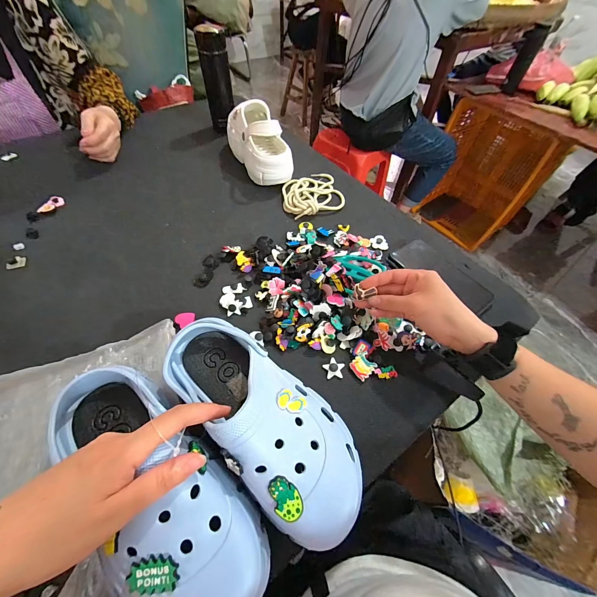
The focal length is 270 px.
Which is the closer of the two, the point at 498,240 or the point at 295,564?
the point at 295,564

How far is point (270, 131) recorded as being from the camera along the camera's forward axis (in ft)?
1.761

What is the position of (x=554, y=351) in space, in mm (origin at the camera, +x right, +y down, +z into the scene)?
(1162, 240, 1247)

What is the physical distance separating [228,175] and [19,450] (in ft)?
1.857

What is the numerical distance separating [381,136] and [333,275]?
109.3 centimetres

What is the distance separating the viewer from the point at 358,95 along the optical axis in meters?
1.105

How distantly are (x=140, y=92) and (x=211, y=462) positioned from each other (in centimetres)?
143.7

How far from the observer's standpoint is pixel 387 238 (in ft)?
1.674

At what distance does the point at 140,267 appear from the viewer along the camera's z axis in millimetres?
457

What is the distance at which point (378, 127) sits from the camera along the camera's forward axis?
1172mm

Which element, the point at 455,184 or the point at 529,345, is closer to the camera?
the point at 529,345

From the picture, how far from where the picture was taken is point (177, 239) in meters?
0.499

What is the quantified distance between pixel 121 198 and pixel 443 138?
141.4cm

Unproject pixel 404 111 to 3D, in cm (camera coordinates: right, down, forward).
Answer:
(43.8, -76.8, 113.0)

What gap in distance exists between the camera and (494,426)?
66.3cm

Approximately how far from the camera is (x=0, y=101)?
661 mm

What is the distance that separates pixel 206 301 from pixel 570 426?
1.474ft

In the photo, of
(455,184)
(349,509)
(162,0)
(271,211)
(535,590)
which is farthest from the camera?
(455,184)

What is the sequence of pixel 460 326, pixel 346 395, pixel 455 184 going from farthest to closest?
1. pixel 455 184
2. pixel 346 395
3. pixel 460 326

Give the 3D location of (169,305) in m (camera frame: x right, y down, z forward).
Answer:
(-0.198, 0.011, 0.421)

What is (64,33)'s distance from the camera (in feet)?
2.229

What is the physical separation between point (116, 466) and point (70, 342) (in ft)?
0.888

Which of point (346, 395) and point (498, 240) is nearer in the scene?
point (346, 395)
